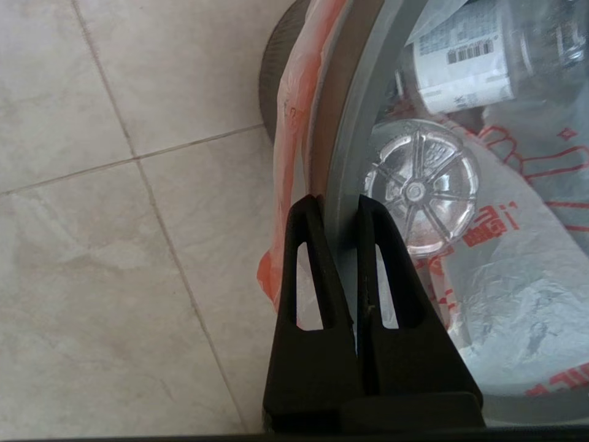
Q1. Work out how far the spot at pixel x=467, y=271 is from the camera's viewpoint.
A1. ~17.3 cm.

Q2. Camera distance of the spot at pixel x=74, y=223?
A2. ~35.8 cm.

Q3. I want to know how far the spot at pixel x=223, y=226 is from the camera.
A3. ~39.3 cm.

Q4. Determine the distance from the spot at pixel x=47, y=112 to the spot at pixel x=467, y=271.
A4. ~32.7 cm.

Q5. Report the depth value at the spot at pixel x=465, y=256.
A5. ~17.5 cm.

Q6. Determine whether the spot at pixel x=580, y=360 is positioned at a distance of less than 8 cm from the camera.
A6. No.

